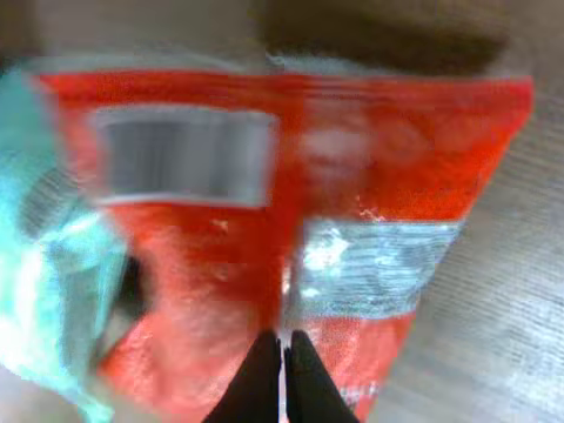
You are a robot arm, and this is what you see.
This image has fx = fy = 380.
<question>I need to know: is the spot at (x=341, y=284) nearer the camera than the spot at (x=69, y=400) is? Reply YES or NO.</question>
<answer>YES</answer>
<question>I need to know: is the spot at (x=555, y=212) nearer the camera than the spot at (x=360, y=368) is? Reply YES or NO.</question>
<answer>YES</answer>
<question>I need to know: is the spot at (x=59, y=400) nearer the camera than the spot at (x=38, y=194) is? Reply YES or NO.</question>
<answer>NO</answer>
<question>Does the spot at (x=15, y=82) lie beyond 20 cm of the camera? Reply YES or NO.</question>
<answer>NO</answer>
<question>How far is the spot at (x=69, y=400) from the spot at (x=360, y=368) (cm)?</question>
<answer>18.9</answer>
